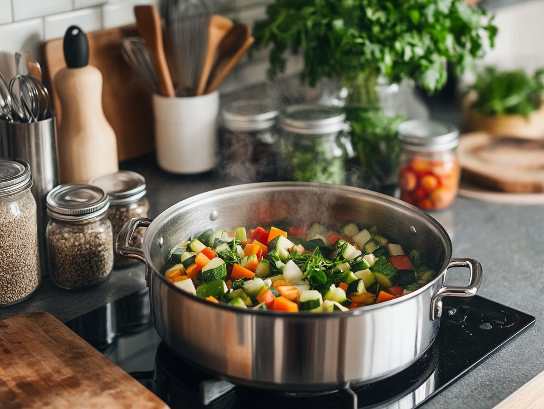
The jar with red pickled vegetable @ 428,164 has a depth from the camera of 1.6 m.
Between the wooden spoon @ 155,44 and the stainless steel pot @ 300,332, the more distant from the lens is the wooden spoon.
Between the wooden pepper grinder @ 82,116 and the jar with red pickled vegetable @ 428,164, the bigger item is the wooden pepper grinder.
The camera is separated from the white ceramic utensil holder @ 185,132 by 1.6 m.
